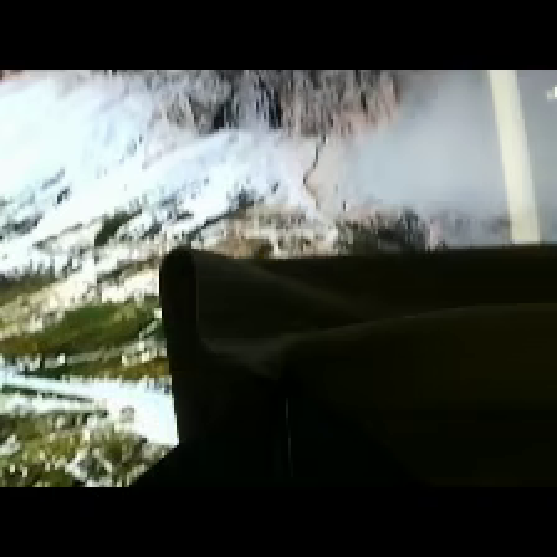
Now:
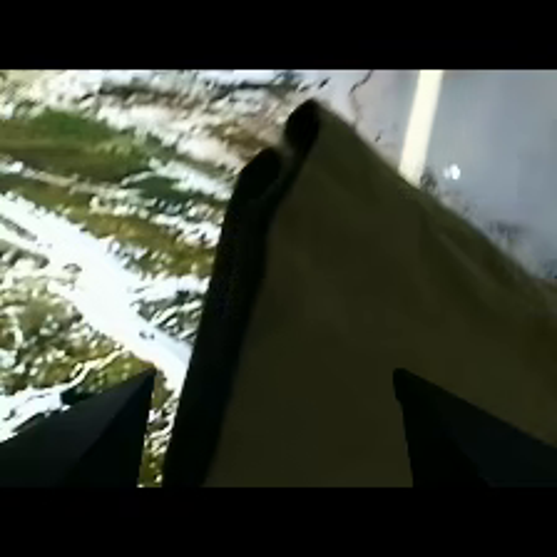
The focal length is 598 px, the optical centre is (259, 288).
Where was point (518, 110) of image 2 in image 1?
[483, 116]
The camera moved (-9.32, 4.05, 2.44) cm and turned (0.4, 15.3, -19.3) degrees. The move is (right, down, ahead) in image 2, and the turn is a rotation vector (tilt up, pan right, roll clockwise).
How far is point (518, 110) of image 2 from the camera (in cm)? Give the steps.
Match in image 1: (483, 116)
Lens distortion: small
Corrected for the turn = (483, 116) rotated by (-0.4, -15.3, 19.3) degrees = (356, 184)
Disparity in x = 356 - 518 = -162 px
Pixels from centre = 356 - 259 = 97 px
Depth = (focal length * move right - pixels from centre * move ahead) / disparity = (598 * (-9.32) - 97 * 2.44) / (-162) = (-5573.36 - 236.68) / (-162) = -5810.04 / (-162) = 35.9 cm
